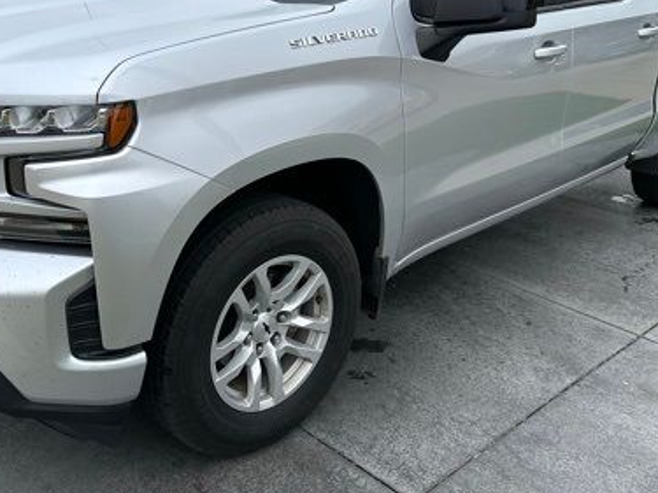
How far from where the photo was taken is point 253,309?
2663 mm

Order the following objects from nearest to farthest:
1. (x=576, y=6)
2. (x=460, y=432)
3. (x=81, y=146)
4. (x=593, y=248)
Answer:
(x=81, y=146) → (x=460, y=432) → (x=576, y=6) → (x=593, y=248)

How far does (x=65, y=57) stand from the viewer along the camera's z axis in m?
2.14

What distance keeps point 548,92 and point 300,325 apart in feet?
5.32

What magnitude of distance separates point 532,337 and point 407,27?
159 centimetres

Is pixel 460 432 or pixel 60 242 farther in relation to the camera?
pixel 460 432

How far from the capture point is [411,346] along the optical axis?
3.69 metres

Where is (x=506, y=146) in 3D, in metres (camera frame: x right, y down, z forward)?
(0.72, -0.41, 3.54)

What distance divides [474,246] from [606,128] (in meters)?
0.95

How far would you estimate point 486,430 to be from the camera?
123 inches

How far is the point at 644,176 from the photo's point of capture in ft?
18.0

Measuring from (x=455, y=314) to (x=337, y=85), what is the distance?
1652 millimetres

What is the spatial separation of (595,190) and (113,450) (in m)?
4.26

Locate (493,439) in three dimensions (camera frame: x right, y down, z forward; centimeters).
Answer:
(57, 66, 309)

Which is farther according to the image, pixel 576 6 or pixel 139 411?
pixel 576 6

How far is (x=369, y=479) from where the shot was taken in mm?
2823

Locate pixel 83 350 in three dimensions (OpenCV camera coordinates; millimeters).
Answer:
(-634, 266, 2222)

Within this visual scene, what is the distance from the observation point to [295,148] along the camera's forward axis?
2524 mm

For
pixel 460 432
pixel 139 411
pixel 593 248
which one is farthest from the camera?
pixel 593 248

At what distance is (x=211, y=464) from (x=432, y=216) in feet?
3.93

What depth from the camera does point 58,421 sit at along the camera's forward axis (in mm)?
2314

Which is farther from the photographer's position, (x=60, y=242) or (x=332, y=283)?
(x=332, y=283)

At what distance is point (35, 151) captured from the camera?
6.78 ft
